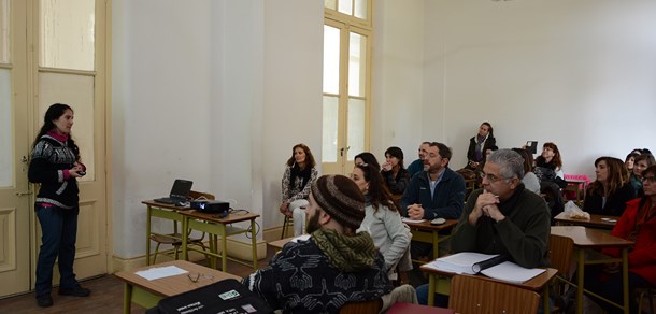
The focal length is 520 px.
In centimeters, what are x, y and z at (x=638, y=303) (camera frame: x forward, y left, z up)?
(349, -209, -99)

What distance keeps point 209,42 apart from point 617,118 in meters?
6.40

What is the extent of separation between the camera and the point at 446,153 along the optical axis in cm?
436

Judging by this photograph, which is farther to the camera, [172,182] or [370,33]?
[370,33]

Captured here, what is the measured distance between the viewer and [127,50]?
4.84 m

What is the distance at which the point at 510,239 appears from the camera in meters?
2.44

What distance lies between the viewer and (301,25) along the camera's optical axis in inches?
253

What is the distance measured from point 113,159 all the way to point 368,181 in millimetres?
2763

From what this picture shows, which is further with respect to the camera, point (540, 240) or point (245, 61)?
point (245, 61)

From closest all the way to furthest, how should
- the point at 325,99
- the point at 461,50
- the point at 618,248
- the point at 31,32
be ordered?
1. the point at 618,248
2. the point at 31,32
3. the point at 325,99
4. the point at 461,50

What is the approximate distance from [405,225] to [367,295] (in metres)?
1.85

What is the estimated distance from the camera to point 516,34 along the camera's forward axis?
8945 millimetres

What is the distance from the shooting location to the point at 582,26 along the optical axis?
839 centimetres

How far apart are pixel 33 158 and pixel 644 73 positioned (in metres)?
8.32

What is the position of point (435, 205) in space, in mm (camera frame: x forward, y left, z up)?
(4305, -890, -407)

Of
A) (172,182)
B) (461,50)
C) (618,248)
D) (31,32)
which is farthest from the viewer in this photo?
(461,50)

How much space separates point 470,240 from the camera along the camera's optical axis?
2.69m

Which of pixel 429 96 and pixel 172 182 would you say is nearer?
pixel 172 182

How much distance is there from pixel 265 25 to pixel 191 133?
1536 mm

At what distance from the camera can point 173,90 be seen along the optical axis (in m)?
5.25

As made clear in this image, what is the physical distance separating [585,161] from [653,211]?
5167 mm

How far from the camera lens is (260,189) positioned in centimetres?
566

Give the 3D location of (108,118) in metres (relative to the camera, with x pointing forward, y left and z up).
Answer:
(4.89, 2.08, 0.36)
